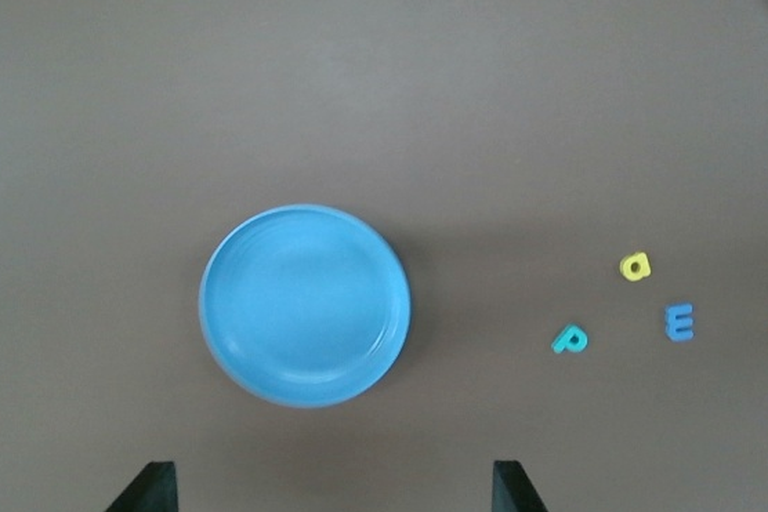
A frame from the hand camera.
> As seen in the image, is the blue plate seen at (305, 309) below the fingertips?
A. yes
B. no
B
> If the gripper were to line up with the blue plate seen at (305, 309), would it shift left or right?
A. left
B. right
A
